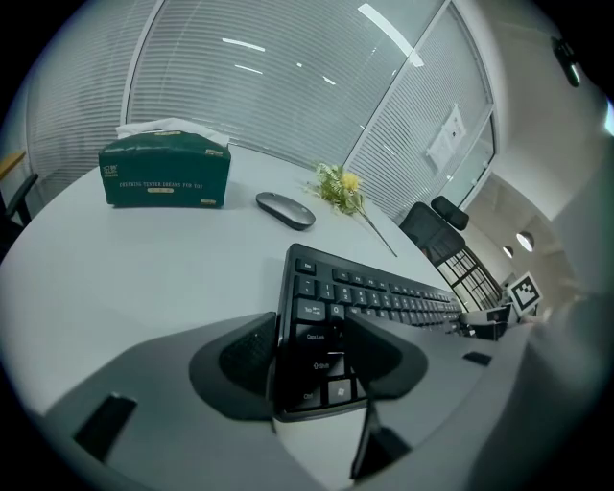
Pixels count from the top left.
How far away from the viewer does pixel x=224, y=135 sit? About 156 millimetres.
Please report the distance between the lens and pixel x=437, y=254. About 846 millimetres.
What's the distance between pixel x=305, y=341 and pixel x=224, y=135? About 255 millimetres.
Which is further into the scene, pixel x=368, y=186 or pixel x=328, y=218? Pixel x=368, y=186.
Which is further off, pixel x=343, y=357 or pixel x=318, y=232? Pixel x=318, y=232.
